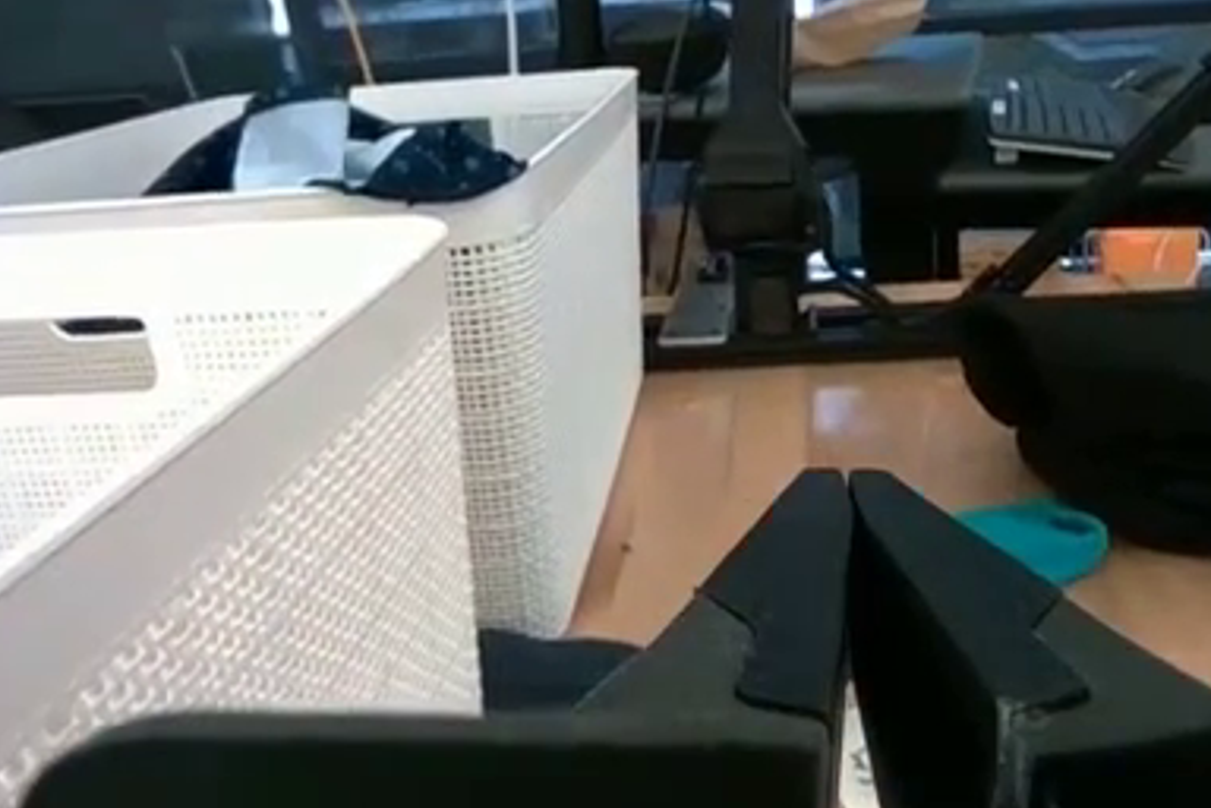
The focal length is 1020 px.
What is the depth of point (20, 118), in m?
2.965
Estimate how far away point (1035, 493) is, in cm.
57.3
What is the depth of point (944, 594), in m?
0.075
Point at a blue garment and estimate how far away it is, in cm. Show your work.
Pixel: (1048, 534)
Edges: (992, 509), (1099, 562)
Apparent size = √((1099 − 992)² + (562 − 509)²) = 119 px
Physical size ≈ 6.2 cm
Depth = focal length × physical size / apparent size = 1020 × 6.2 / 119 = 53.1 cm
